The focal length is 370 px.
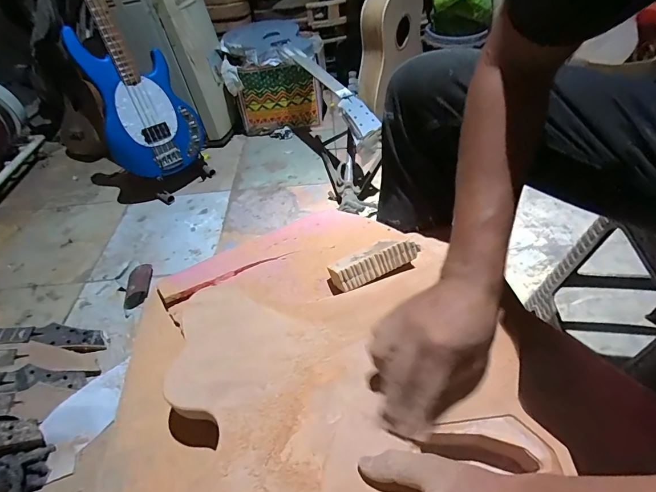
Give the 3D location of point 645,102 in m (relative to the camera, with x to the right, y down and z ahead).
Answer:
(0.323, -0.146, 0.384)

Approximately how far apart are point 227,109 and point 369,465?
55.87 inches

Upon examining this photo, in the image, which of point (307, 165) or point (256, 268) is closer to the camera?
point (256, 268)

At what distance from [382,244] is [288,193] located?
2.789 feet

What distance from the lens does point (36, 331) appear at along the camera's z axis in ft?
2.932

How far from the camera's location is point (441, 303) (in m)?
0.347

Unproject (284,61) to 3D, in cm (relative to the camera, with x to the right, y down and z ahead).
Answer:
(-16.4, -68.4, 134.6)

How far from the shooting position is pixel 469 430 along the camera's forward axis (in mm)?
330

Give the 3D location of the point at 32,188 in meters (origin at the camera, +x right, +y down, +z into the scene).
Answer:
(-1.230, -0.237, 1.471)

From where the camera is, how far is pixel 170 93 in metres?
1.215

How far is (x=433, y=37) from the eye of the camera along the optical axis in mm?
1561

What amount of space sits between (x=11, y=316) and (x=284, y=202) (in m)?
0.891

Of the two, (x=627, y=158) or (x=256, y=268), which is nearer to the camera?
(x=627, y=158)

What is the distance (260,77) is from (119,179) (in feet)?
2.299

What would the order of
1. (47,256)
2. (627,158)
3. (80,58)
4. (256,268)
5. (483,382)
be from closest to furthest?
(483,382) < (627,158) < (256,268) < (80,58) < (47,256)

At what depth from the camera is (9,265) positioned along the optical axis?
3.782 feet

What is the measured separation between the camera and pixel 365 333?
40.0cm

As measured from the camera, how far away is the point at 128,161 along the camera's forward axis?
1225mm

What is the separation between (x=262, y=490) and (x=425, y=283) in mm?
274

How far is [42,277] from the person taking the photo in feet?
3.684

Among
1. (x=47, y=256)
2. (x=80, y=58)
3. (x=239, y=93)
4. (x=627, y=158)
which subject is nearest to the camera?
(x=627, y=158)

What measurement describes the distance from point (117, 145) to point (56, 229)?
0.376 meters

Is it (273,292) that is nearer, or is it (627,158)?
(627,158)
